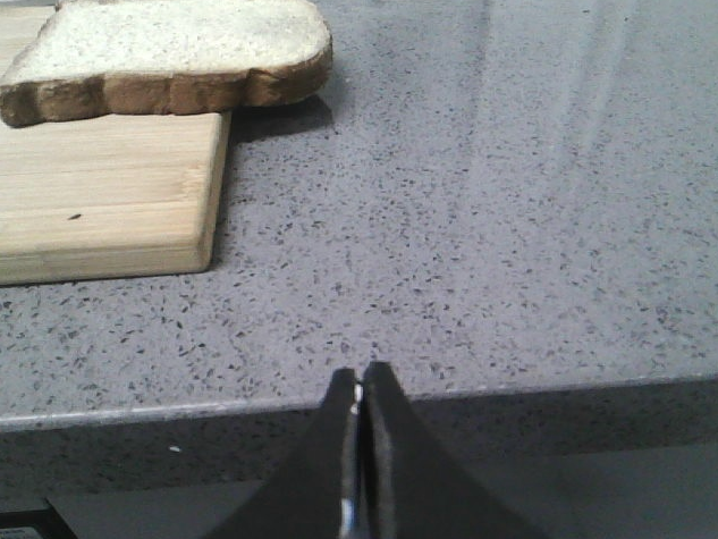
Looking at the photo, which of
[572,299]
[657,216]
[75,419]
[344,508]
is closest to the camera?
[344,508]

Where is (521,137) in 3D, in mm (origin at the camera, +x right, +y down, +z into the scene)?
(75, -61, 257)

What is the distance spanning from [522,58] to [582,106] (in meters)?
0.064

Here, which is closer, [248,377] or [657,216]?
[248,377]

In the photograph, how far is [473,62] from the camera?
322mm

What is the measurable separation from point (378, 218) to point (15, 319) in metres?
0.124

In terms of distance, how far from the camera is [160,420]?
0.484 feet

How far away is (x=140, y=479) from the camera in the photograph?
0.158 metres

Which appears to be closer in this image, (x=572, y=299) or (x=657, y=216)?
(x=572, y=299)

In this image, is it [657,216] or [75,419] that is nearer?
[75,419]

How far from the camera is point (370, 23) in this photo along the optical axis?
0.369 meters

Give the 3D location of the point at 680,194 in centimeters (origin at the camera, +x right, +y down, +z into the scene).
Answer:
(12.7, -3.0, 22.3)

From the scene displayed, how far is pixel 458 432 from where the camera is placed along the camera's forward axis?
0.159m

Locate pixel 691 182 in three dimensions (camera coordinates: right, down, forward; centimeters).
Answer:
(13.6, -3.6, 23.0)

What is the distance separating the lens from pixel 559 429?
0.529 feet

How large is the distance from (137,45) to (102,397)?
0.171m

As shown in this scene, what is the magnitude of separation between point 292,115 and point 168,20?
77 millimetres

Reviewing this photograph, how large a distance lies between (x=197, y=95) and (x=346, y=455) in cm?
19.5

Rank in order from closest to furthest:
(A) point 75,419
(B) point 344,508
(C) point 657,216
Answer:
(B) point 344,508 → (A) point 75,419 → (C) point 657,216

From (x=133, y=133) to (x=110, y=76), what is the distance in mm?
27

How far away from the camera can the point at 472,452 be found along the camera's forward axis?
16.5cm

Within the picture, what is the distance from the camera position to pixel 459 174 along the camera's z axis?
0.235 m

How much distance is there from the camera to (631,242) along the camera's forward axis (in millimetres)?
201
